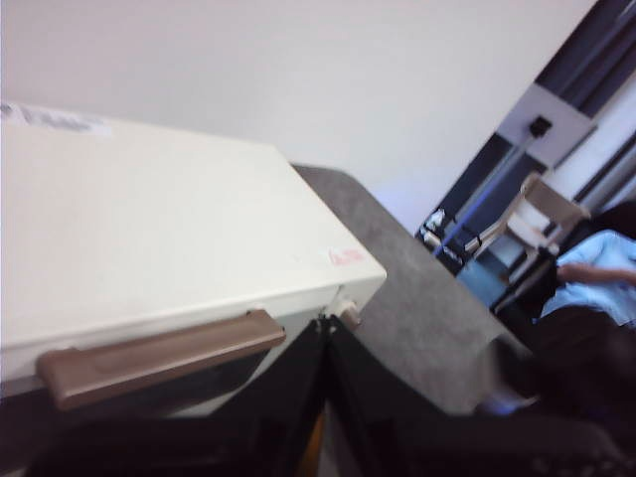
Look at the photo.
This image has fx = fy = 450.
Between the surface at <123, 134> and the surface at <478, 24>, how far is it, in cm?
91.8 centimeters
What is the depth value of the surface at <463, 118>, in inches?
49.4 inches
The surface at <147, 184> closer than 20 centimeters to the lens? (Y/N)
N
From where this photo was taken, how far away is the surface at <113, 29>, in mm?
590 millimeters
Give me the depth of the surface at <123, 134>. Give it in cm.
34.7 centimeters
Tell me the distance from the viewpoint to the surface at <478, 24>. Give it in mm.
1010 millimeters
